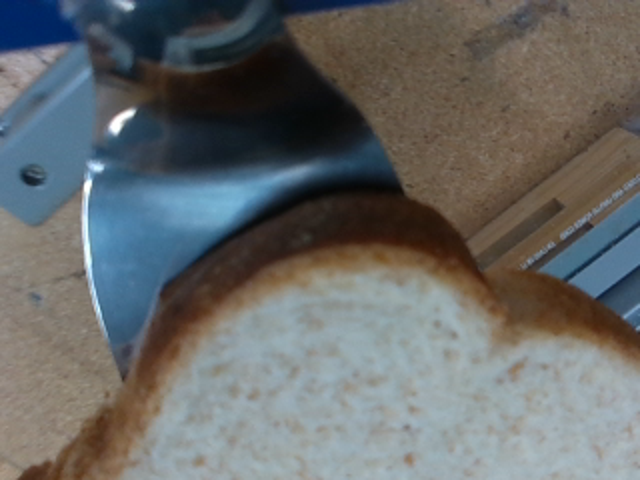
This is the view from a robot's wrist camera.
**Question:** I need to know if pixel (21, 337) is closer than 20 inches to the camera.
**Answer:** Yes.

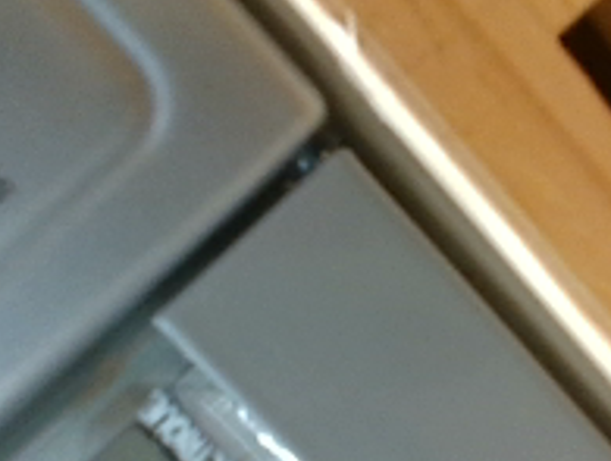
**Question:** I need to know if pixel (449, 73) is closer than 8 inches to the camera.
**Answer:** Yes.

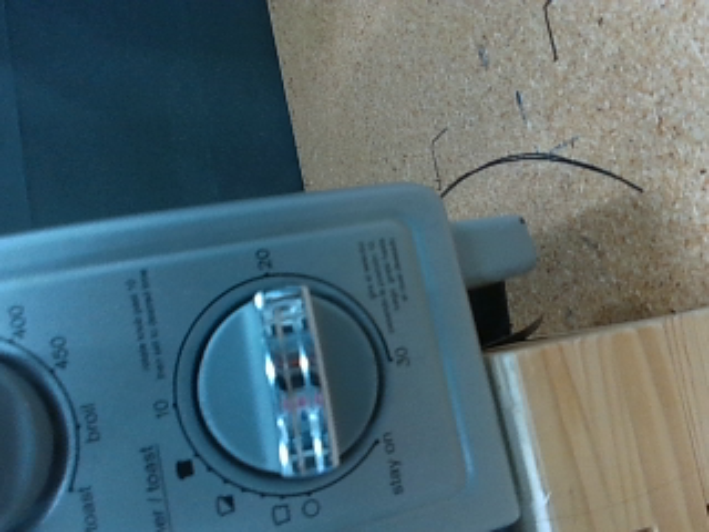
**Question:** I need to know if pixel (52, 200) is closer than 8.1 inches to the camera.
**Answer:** No.

